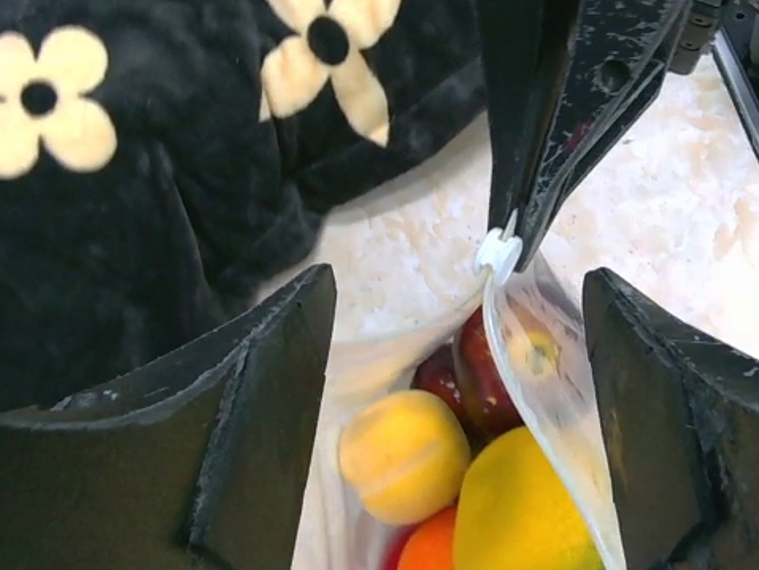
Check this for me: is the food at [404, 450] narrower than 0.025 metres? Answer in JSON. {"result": false}
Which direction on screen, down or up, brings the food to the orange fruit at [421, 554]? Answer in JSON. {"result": "down"}
